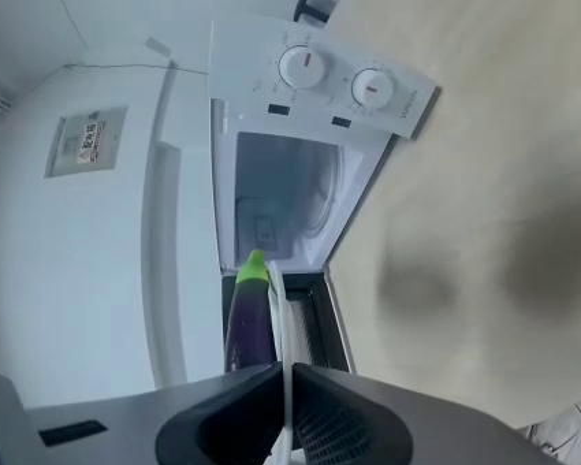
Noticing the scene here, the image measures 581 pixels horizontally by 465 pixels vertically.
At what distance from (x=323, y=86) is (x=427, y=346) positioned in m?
0.319

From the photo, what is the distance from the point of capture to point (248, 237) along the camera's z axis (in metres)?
0.520

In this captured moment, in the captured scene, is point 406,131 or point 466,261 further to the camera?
point 406,131

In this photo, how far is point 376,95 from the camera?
18.7 cm

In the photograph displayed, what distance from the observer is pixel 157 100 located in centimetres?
109.8

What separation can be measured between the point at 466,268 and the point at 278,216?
0.493m

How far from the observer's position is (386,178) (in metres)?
0.310

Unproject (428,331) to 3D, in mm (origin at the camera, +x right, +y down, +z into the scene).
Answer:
(177, 120, 213)

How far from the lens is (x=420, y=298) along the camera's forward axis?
0.770 ft

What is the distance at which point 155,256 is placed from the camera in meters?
1.090

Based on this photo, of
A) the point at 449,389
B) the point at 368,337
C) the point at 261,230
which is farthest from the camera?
the point at 261,230

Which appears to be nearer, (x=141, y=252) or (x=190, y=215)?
(x=141, y=252)

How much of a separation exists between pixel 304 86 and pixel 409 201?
19.8 centimetres

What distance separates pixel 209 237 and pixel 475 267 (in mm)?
1236

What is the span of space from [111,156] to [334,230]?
1.361 m

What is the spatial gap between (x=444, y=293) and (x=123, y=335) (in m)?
1.360

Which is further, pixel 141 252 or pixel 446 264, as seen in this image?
pixel 141 252

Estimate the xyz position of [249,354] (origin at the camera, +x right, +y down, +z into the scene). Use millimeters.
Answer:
(-28, 82, 122)

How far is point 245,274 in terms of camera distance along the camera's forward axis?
0.508 feet

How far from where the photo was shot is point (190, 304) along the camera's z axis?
1.104 metres

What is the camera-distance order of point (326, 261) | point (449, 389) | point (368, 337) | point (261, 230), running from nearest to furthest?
point (449, 389), point (368, 337), point (326, 261), point (261, 230)

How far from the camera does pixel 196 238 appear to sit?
1177 mm

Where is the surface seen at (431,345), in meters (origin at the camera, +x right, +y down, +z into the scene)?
(0.178, 0.135, 0.204)
